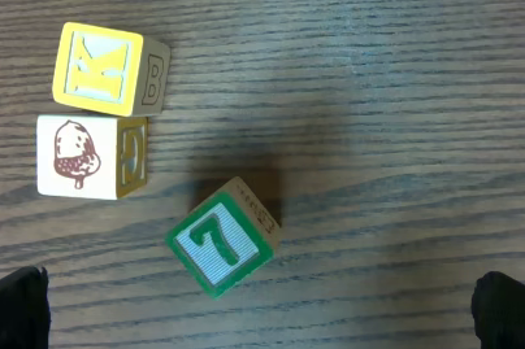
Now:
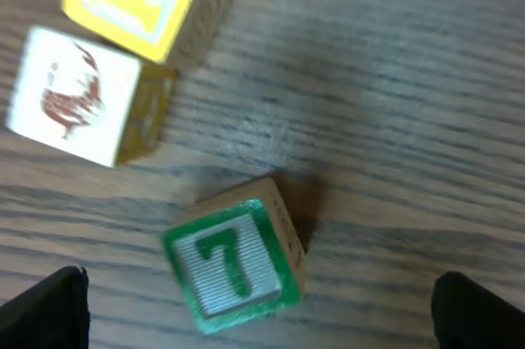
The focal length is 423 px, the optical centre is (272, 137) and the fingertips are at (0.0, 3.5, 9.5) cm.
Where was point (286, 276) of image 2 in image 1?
[259, 241]
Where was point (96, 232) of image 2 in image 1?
[121, 256]
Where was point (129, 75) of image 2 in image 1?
[111, 131]
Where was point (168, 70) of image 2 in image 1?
[140, 119]
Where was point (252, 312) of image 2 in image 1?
[242, 274]
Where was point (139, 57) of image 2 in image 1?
[115, 116]
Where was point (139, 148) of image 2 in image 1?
[134, 181]
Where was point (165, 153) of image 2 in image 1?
[156, 181]
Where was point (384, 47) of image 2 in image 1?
[292, 57]
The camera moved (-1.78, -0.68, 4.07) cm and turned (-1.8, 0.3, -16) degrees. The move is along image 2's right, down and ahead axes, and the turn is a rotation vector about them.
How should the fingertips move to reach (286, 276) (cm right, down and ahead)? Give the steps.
In image 1: (259, 241)
Lens distortion: small
With the camera's turn undone = (259, 241) rotated by (1.8, -0.3, 16) degrees = (231, 219)
Disparity in y = 219 − 276 = -57 px
Pixels from centre = 219 − 137 = 82 px
Depth = (focal length × move down − pixels from centre × move ahead) ÷ disparity = (423 × (-0.68) − 82 × 4.07) ÷ (-57) = (-287.64 − 333.74) ÷ (-57) = -621.38 ÷ (-57) = 10.9 cm
Right of the camera = (x − centre x) × depth ÷ focal length = (286 − 272) × 10.9 ÷ 423 = 0.4 cm
Down from the camera = (y − centre y) × depth ÷ focal length = (276 − 137) × 10.9 ÷ 423 = 3.6 cm
From the fingertips = (right, down, depth) − fingertips = (0.4, 3.6, 10.9) − (0.0, 3.5, 9.5) = (0.4, 0.1, 1.4) cm
Between the fingers? maybe
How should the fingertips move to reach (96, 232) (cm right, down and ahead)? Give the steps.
In image 1: (121, 256)
Lens distortion: small
With the camera's turn undone = (121, 256) rotated by (1.8, -0.3, 16) degrees = (95, 196)
Disparity in y = 196 − 232 = -36 px
Pixels from centre = 196 − 137 = 59 px
Depth = (focal length × move down − pixels from centre × move ahead) ÷ disparity = (423 × (-0.68) − 59 × 4.07) ÷ (-36) = (-287.64 − 240.13) ÷ (-36) = -527.77 ÷ (-36) = 14.7 cm
Right of the camera = (x − centre x) × depth ÷ focal length = (96 − 272) × 14.7 ÷ 423 = -6.1 cm
Down from the camera = (y − centre y) × depth ÷ focal length = (232 − 137) × 14.7 ÷ 423 = 3.3 cm
From the fingertips = (right, down, depth) − fingertips = (-6.1, 3.3, 14.7) − (0.0, 3.5, 9.5) = (-6.1, -0.2, 5.2) cm
Between the fingers? no
